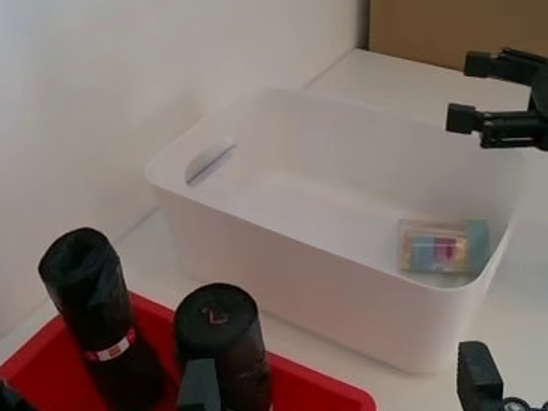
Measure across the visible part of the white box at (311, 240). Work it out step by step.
True size ≈ 21.7 cm
Opposite edges: (279, 315), (369, 108)
Apparent size = √((369 − 279)² + (315 − 108)²) = 226 px
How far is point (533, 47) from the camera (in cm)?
81.8
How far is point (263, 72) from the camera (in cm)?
76.5
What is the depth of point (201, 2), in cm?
62.2
